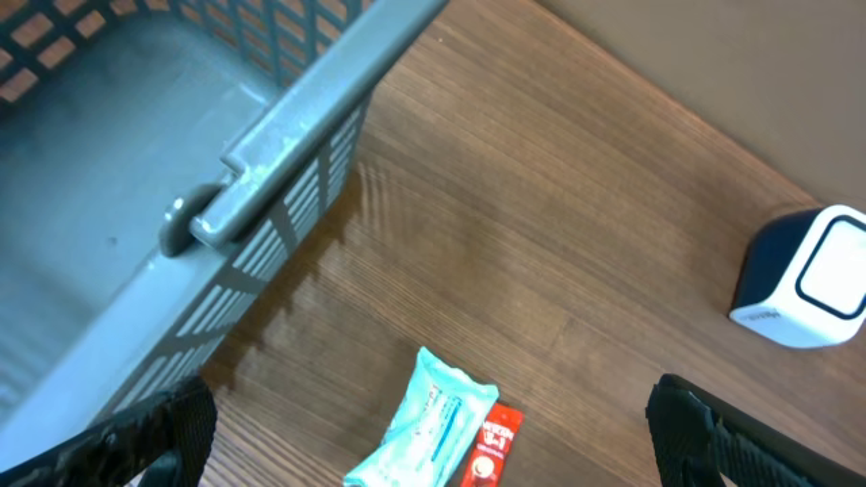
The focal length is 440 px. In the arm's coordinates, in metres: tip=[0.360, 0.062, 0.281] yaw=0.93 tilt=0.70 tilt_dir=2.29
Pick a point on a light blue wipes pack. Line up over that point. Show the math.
Light blue wipes pack: pixel (447, 405)
Going straight down, the gripper lands at: (371, 359)
Error right in the image ~ 0.063 m
Error up in the image ~ -0.036 m
Image right, in the arm's axes = (cos(yaw), sin(yaw)) = (cos(0.93), sin(0.93)) = (0.598, 0.802)
Image up, in the arm's axes = (-sin(yaw), cos(yaw)) = (-0.802, 0.598)
Move = error right * image right + error up * image up = 0.063 * (0.598, 0.802) + (-0.036) * (-0.802, 0.598) = (0.067, 0.029) m
Goal = tip + move = (0.360, 0.062) + (0.067, 0.029) = (0.427, 0.091) m
Distance to move = sqrt(0.067**2 + 0.029**2) = 0.073 m
Already lined up (within 0.02 m)? 0.073 >= 0.02, so no
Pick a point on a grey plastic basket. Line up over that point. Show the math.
Grey plastic basket: pixel (154, 122)
Going straight down, the gripper lands at: (371, 359)
Error right in the image ~ -0.187 m
Error up in the image ~ 0.191 m
Image right, in the arm's axes = (cos(yaw), sin(yaw)) = (cos(0.93), sin(0.93)) = (0.598, 0.802)
Image up, in the arm's axes = (-sin(yaw), cos(yaw)) = (-0.802, 0.598)
Move = error right * image right + error up * image up = -0.187 * (0.598, 0.802) + 0.191 * (-0.802, 0.598) = (-0.265, -0.036) m
Goal = tip + move = (0.360, 0.062) + (-0.265, -0.036) = (0.095, 0.026) m
Distance to move = sqrt((-0.265)**2 + (-0.036)**2) = 0.267 m
Already lined up (within 0.02 m)? 0.267 >= 0.02, so no
